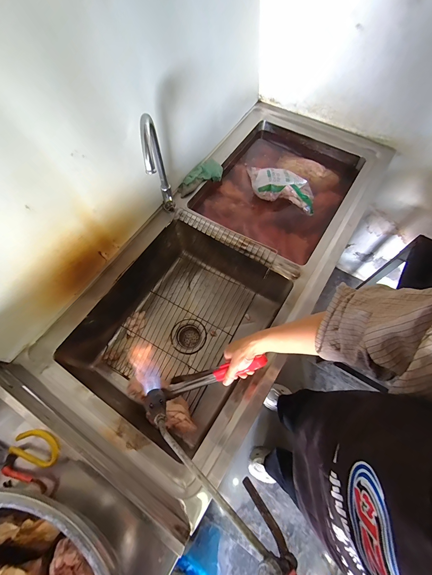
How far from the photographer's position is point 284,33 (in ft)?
3.032

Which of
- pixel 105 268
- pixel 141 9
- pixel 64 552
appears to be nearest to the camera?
pixel 64 552

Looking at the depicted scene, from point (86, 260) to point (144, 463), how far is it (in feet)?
1.582

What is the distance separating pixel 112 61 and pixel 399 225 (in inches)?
50.85

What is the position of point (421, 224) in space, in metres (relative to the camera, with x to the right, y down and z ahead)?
(0.929, -0.284, 1.164)

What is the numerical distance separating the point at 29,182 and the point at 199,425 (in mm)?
692

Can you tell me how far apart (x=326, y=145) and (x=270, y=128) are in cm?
22.3

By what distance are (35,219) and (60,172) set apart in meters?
0.106

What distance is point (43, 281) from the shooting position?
59.0 centimetres

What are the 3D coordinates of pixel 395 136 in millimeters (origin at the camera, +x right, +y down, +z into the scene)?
(635, -534, 909)

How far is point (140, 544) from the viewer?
45.5 centimetres

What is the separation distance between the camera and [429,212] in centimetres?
109.0

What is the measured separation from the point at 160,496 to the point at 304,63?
138.5 cm

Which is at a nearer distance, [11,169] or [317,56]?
[11,169]

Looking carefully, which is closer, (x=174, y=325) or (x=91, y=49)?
(x=91, y=49)

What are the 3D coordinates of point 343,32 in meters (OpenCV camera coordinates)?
(0.378, -0.755, 0.759)

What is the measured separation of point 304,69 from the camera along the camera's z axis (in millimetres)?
972

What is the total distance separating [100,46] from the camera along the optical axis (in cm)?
48.3

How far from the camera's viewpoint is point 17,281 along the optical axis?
1.791 feet

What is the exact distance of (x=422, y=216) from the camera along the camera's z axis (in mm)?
1125

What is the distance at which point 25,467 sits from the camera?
0.482m

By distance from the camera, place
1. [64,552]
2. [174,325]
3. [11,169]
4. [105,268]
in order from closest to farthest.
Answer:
[64,552], [11,169], [105,268], [174,325]

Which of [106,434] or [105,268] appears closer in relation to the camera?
[106,434]
